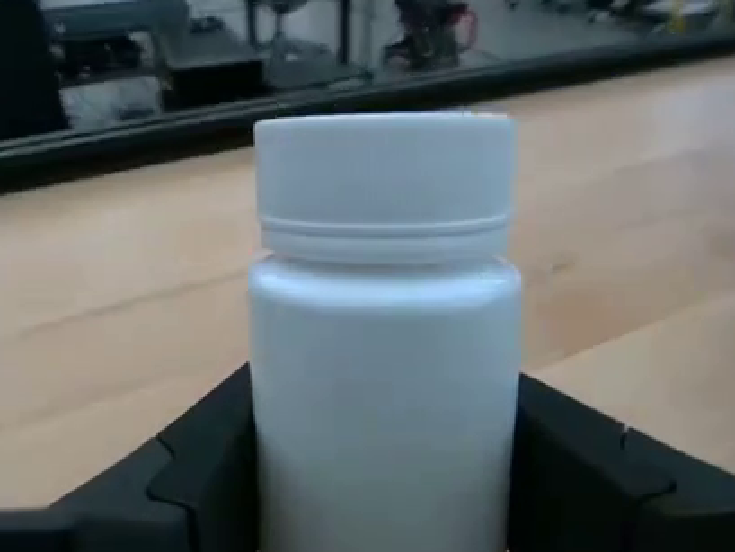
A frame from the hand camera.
### Which has the lower depth value, point (331, 49) or point (520, 391)? Answer in a sentence.
Pretty sure it's point (520, 391).

### Which has the lower depth value, point (514, 409) or point (690, 119)? Answer in a sentence.
Pretty sure it's point (514, 409).

### Which has the lower depth value, point (196, 317) or the smooth white cylindrical pill bottle at (385, 360)? Answer in a sentence.
Pretty sure it's the smooth white cylindrical pill bottle at (385, 360).

### Which has the lower depth value, point (221, 67) or point (35, 243)? Answer in a sentence.
Pretty sure it's point (35, 243).

### Could you tell me how far apart the smooth white cylindrical pill bottle at (385, 360) and point (35, 243) really are? Answer in a sentence.
It's about 19.8 centimeters.

